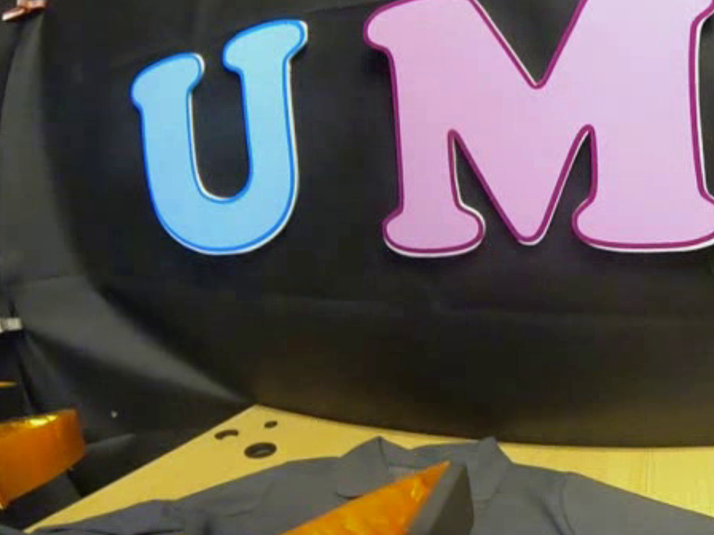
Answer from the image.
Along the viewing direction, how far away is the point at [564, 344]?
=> approximately 52.0cm
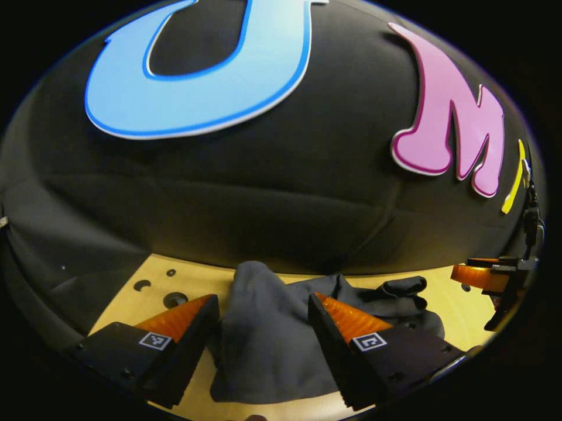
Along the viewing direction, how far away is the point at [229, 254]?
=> approximately 33.3cm
